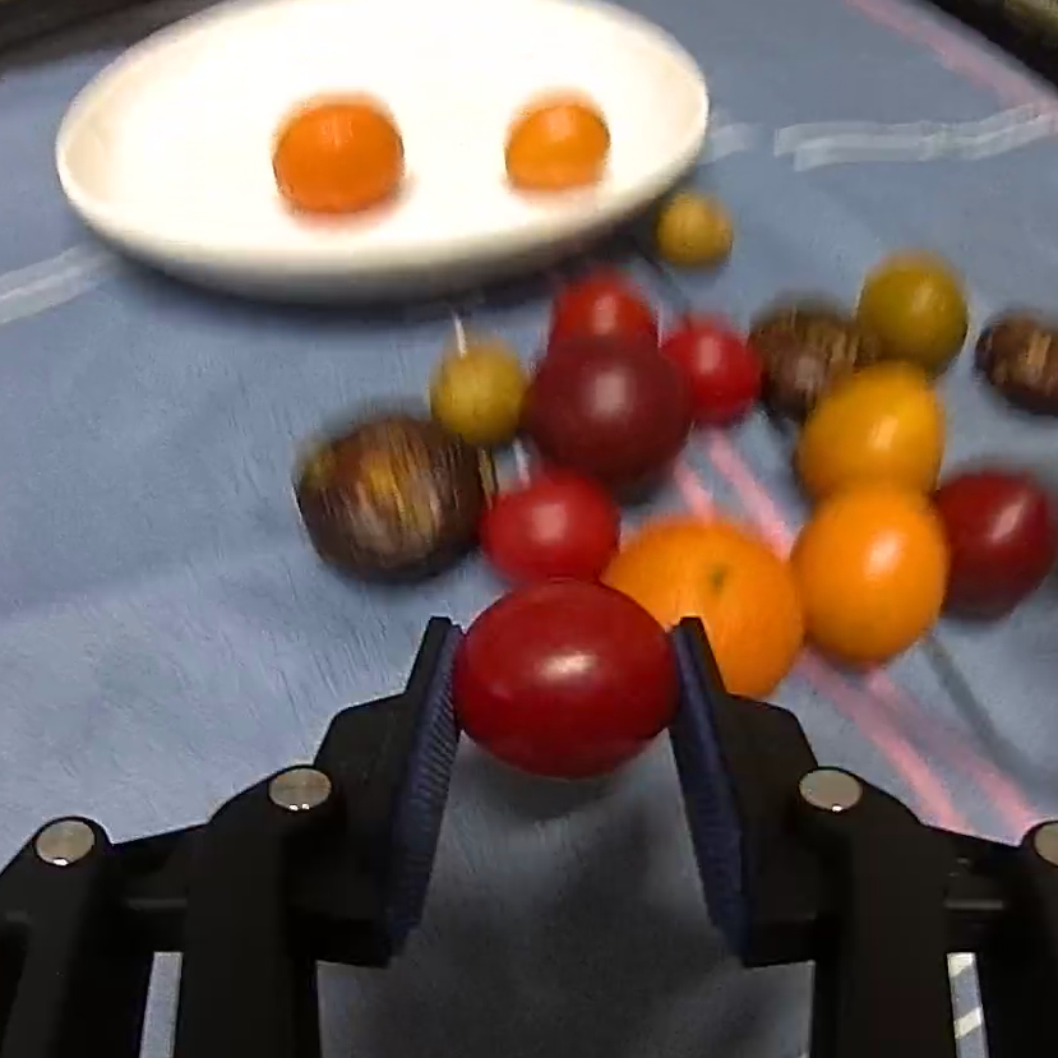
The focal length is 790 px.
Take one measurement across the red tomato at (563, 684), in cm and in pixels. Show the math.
Real span: about 2.8 cm
Edges: (558, 580), (568, 778)
Apparent span = sqrt((568 - 558)^2 + (778 - 580)^2) = 198 px
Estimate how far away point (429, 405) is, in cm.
19.7
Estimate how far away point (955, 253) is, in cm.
28.9
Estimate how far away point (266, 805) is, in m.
0.072
